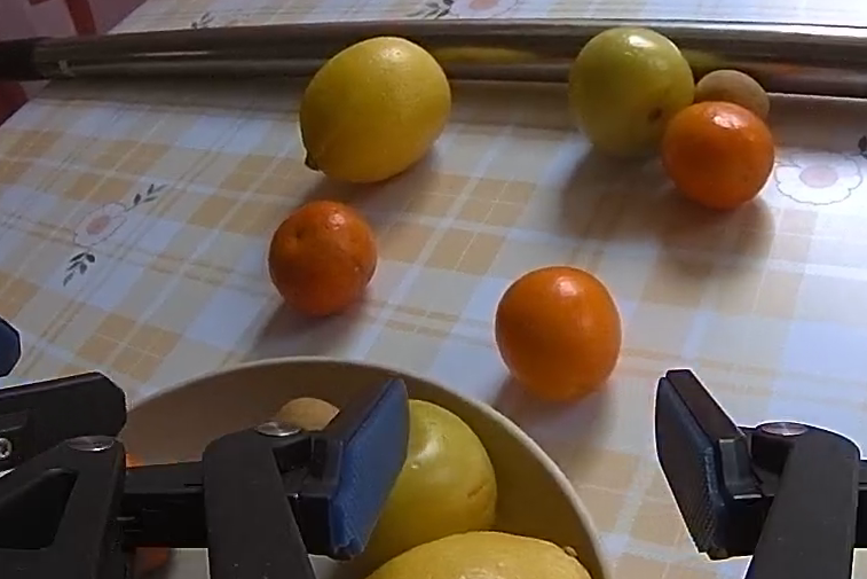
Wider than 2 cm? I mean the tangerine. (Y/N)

Y.

